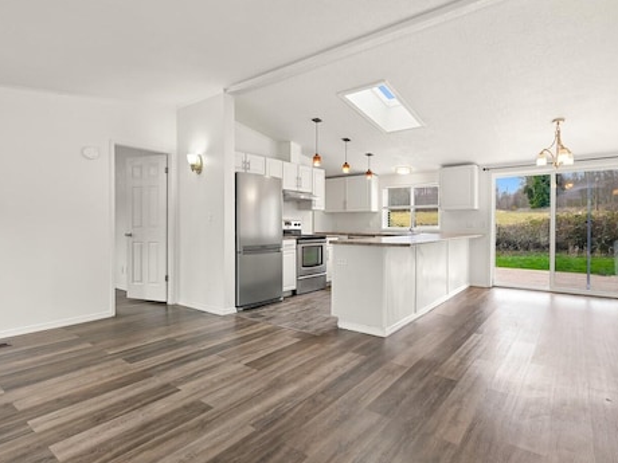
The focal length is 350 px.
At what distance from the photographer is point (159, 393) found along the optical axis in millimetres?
2385

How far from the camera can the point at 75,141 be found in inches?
157

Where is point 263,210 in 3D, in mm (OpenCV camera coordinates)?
(-608, -307, 4832)

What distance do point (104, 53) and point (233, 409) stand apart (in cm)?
306

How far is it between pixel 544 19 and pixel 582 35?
1.37 ft

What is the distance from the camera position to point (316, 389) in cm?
244

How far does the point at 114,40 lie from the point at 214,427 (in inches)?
117

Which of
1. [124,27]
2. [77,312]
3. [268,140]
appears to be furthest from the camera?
[268,140]

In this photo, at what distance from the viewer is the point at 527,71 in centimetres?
337

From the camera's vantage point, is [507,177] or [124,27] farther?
[507,177]

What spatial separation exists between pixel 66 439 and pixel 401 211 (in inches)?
261

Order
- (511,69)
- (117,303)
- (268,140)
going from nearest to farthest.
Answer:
(511,69) → (117,303) → (268,140)

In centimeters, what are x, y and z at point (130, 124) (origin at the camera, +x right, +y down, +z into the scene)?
(-222, -136, 441)

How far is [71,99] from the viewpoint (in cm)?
392

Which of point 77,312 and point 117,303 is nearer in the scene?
point 77,312

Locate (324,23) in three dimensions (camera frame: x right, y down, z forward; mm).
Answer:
(126, -1670, 2739)

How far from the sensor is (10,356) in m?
3.08

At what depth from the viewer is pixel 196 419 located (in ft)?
6.82

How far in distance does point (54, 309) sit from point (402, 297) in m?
3.75

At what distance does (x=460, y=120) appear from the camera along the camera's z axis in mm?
4652

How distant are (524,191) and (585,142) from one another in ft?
4.23

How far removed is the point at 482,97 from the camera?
13.1 feet

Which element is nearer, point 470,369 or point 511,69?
point 470,369
